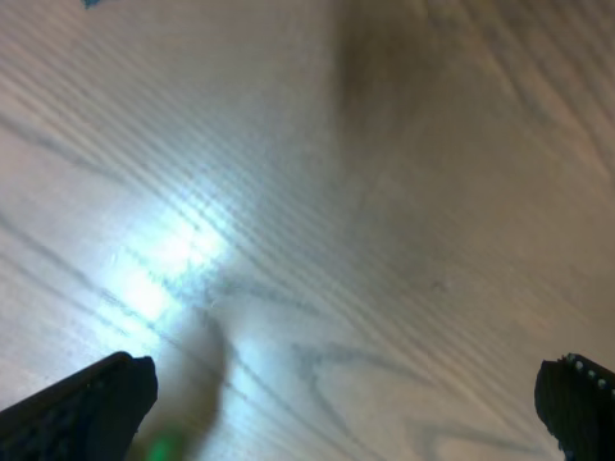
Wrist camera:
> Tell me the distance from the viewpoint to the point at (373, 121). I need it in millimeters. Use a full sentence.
Seen from the camera, the point at (373, 121) lies at a depth of 243 mm.
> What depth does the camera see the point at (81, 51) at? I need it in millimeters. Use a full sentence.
The camera is separated from the point at (81, 51) by 236 mm.
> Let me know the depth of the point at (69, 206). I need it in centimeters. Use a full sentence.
The range from the camera to the point at (69, 206) is 25.9 cm.
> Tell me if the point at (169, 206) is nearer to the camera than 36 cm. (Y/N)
Y
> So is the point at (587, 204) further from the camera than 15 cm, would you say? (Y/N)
Y
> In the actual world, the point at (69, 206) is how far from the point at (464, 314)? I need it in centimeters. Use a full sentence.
A string stretched from the point at (69, 206) to the point at (464, 314) would measure 25.8 cm.
